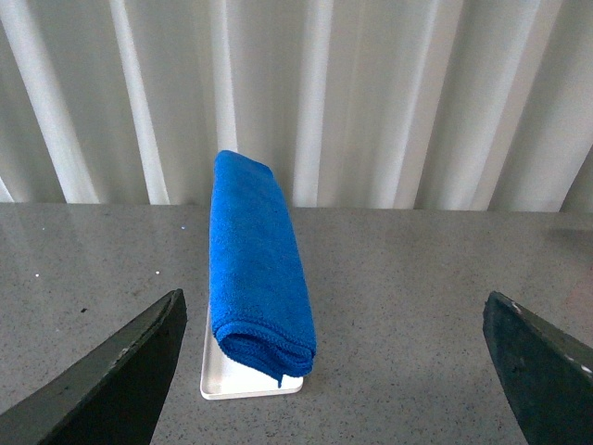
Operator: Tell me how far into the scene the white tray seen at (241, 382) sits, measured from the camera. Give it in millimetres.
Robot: Looks like 384 mm.
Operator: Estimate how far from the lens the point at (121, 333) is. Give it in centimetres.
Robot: Roughly 7.9 cm from the viewpoint.
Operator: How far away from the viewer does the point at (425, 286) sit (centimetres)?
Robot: Roughly 53.7 cm.
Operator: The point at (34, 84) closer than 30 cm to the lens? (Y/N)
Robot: N
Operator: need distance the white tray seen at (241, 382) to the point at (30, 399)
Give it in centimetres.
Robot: approx 34.9 cm
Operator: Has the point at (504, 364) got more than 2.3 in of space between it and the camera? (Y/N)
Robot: Y
